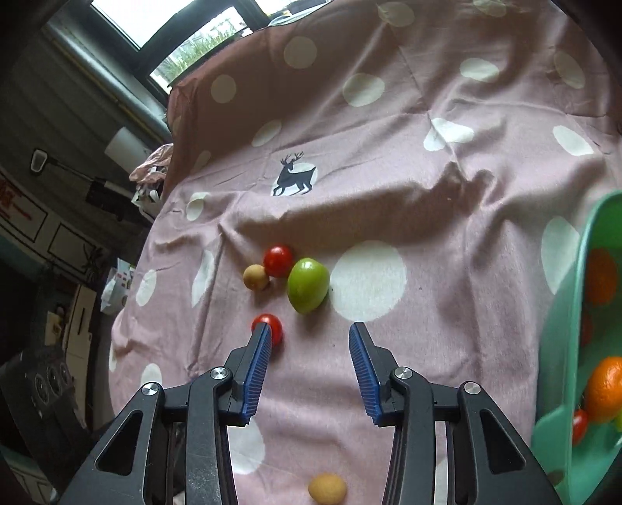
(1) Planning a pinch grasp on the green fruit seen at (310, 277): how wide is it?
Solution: My estimate is 34 millimetres.
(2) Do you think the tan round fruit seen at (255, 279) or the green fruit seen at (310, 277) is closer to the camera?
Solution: Closer: the green fruit
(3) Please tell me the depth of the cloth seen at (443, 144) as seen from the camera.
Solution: Looks like 182 millimetres.
